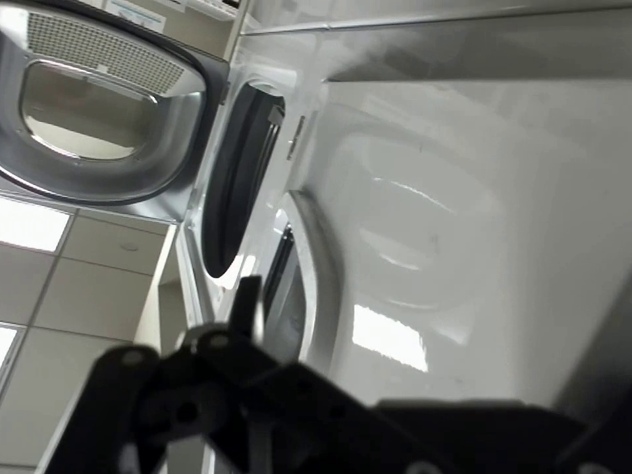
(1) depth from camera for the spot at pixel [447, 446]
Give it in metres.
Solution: 0.087 metres
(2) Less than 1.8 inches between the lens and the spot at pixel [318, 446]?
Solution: No
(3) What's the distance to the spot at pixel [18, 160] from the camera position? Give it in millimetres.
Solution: 1052 millimetres
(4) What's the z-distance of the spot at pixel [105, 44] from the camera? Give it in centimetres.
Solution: 100.5 centimetres
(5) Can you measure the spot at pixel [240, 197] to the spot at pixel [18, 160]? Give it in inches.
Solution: 21.3 inches
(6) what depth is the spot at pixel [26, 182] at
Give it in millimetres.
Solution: 1065 millimetres
